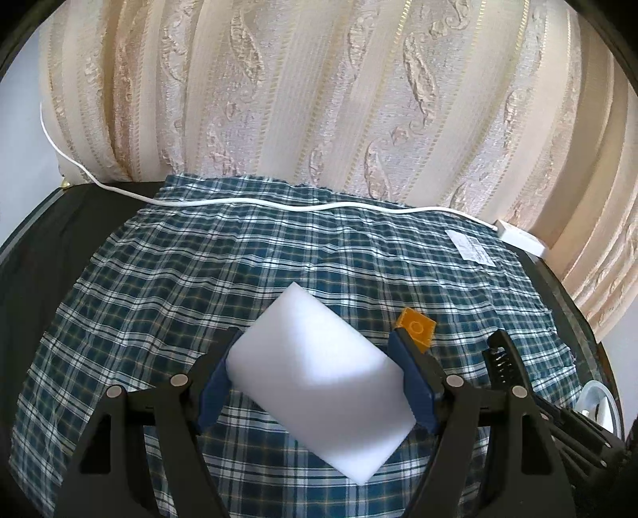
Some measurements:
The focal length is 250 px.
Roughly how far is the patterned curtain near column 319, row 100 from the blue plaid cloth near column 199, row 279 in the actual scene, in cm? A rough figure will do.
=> 26
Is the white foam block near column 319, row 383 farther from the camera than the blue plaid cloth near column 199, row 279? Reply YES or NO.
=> NO.
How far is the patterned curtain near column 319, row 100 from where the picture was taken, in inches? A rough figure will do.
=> 10
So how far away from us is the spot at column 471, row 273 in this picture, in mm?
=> 293
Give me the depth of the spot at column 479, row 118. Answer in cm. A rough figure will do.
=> 26
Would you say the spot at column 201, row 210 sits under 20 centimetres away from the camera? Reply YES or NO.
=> NO.
